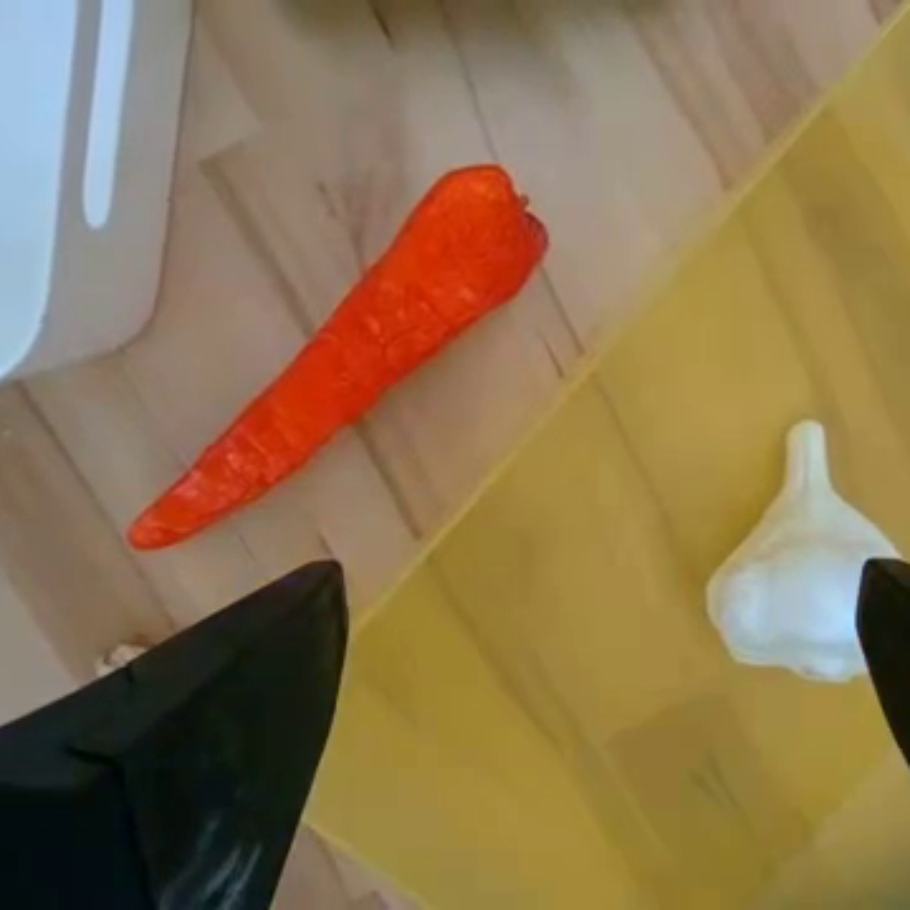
Question: For a loop over y counting down from height-1 in top-left-origin pixel coordinates, which is reached first, the carrot or the garlic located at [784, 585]?
Answer: the garlic

Question: If this photo were mirrored top-to-bottom, would the carrot appear on the right or left of the garlic?
Answer: left

Question: With columns numbered from the right edge, is the column shift that would bring the garlic to the centre negative or positive?
Answer: positive

Question: Scanning this photo from top to bottom, which of the carrot or the garlic do you reach last?
Answer: the garlic

